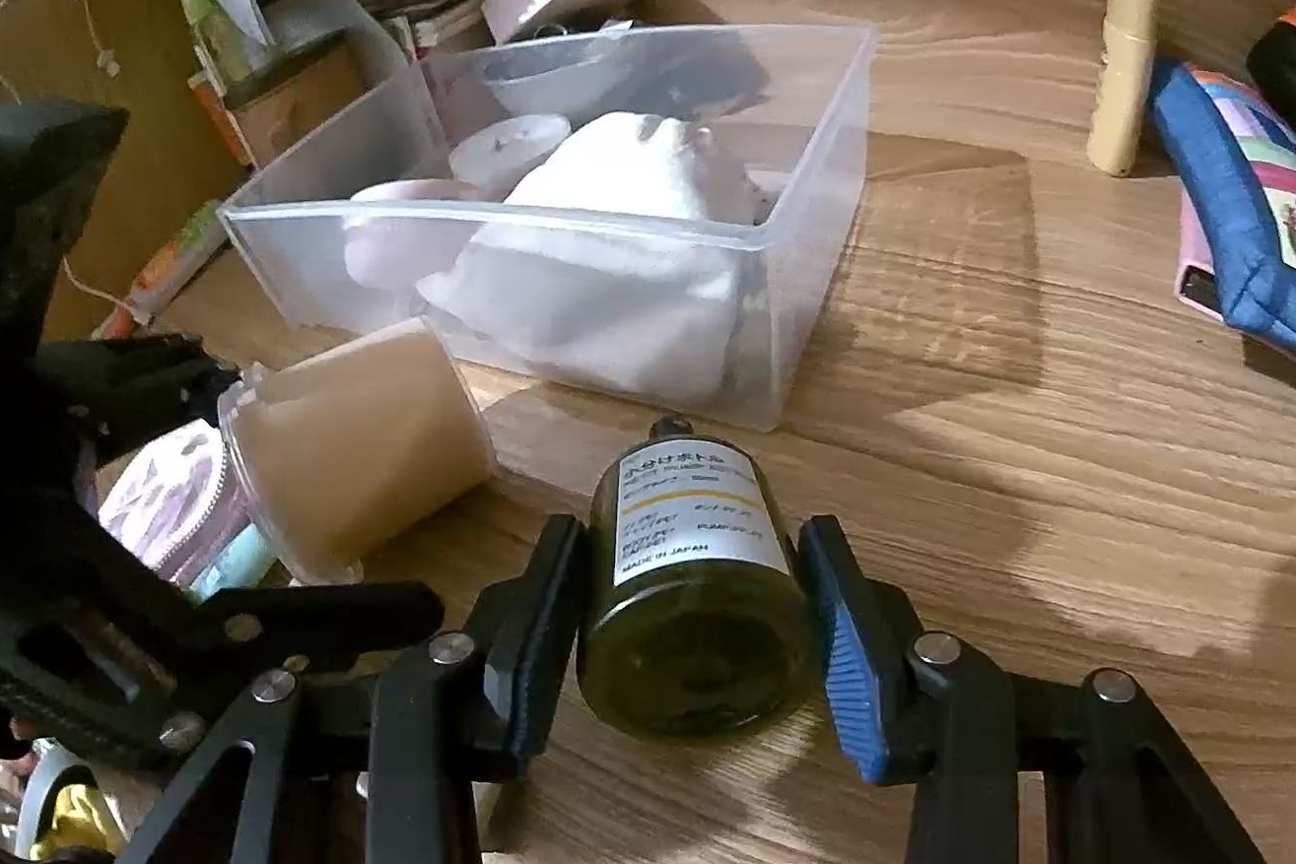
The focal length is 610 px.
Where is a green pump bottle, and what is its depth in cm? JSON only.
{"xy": [694, 576], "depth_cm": 8.8}
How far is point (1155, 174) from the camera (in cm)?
23.9
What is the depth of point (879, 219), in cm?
24.1
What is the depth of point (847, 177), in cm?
19.5
